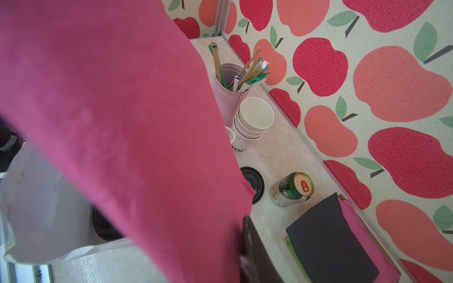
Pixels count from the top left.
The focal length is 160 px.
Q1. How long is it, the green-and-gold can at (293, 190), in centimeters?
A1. 11.7 cm, roughly.

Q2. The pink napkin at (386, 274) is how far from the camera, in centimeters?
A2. It's 38.9 cm away.

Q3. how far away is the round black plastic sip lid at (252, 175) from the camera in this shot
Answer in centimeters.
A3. About 40.9 cm.

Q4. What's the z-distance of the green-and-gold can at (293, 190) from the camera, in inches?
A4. 14.5 in.

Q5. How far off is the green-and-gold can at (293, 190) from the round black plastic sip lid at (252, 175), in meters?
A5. ~0.100 m

